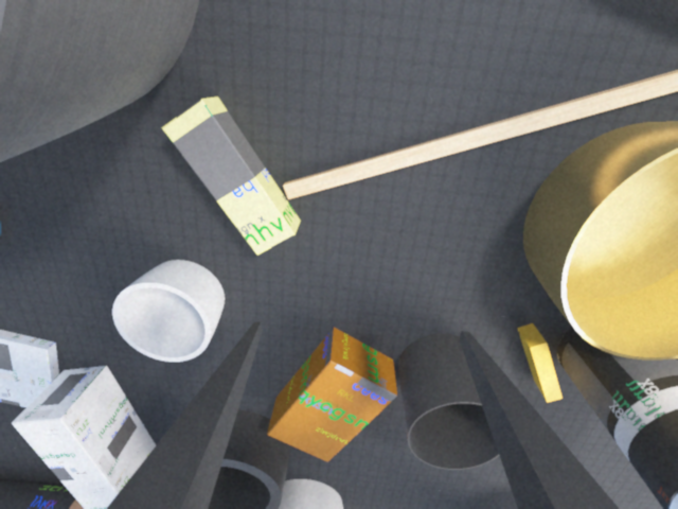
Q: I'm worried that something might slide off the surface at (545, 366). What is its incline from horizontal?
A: 0 degrees
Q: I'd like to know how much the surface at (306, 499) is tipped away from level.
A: 78 degrees
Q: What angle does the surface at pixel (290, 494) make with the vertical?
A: 13 degrees
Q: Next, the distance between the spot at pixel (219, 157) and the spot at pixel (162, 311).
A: 15 centimeters
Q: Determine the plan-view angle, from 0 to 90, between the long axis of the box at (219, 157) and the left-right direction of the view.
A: 60 degrees
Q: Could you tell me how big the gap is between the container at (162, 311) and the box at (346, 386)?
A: 8 centimeters
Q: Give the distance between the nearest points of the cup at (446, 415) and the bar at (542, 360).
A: 3 centimeters
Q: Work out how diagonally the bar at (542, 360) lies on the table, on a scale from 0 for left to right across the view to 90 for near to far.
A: 64 degrees
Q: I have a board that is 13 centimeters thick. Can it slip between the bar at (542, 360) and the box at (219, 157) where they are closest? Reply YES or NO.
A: YES
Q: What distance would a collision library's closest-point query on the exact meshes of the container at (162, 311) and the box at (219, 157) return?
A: 5 centimeters
